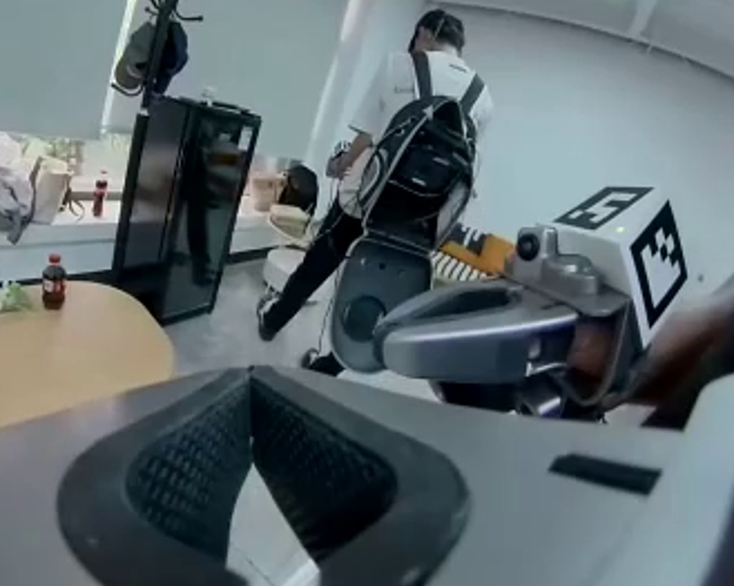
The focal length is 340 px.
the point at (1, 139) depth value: 77.8 centimeters.
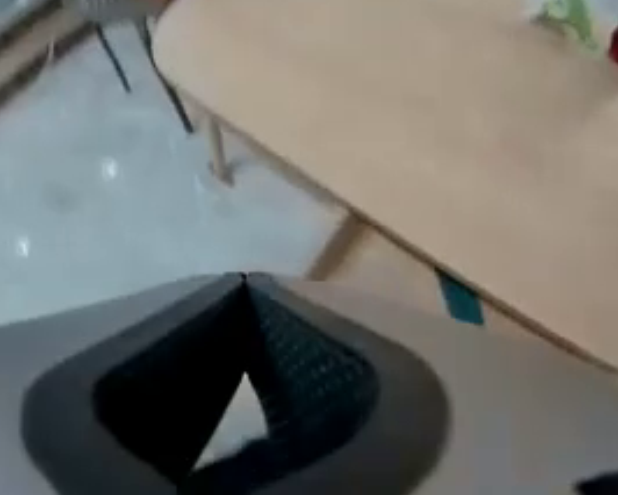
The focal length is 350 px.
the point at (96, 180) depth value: 96.8 centimeters.
